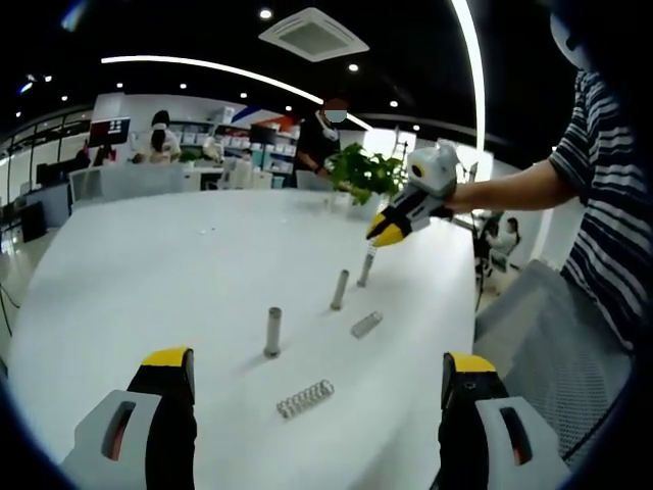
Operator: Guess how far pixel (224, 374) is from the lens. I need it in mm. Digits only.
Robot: 164
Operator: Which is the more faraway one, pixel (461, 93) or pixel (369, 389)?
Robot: pixel (461, 93)
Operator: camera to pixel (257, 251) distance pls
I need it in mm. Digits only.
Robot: 427
